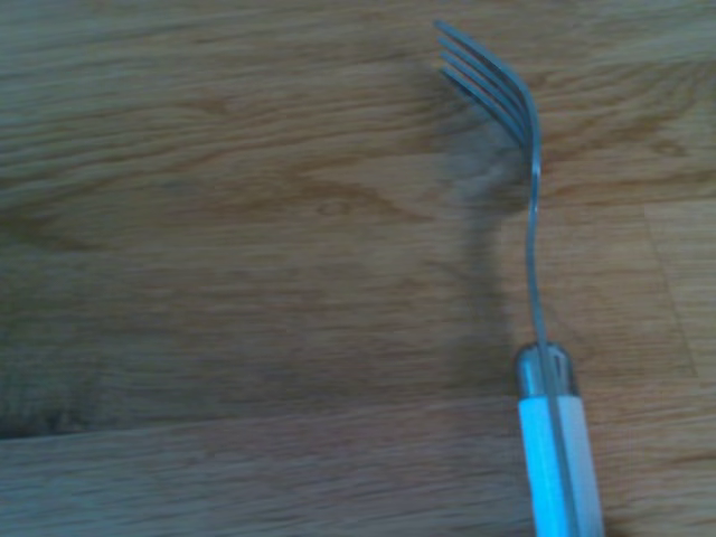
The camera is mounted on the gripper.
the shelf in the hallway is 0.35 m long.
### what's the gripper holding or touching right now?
i can't tell, since the gripper isn't visible in the photo.

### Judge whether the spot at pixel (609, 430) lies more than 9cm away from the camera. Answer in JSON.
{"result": true}

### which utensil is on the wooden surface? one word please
fork

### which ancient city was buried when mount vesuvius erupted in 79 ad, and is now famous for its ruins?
it was pompeii, in what is now italy.

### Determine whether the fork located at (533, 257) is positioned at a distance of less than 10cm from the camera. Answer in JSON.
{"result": false}

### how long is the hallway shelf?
the hallway shelf is 0.35 m long.

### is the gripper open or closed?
no gripper fingers are in view, so i can't tell if it's open or closed.

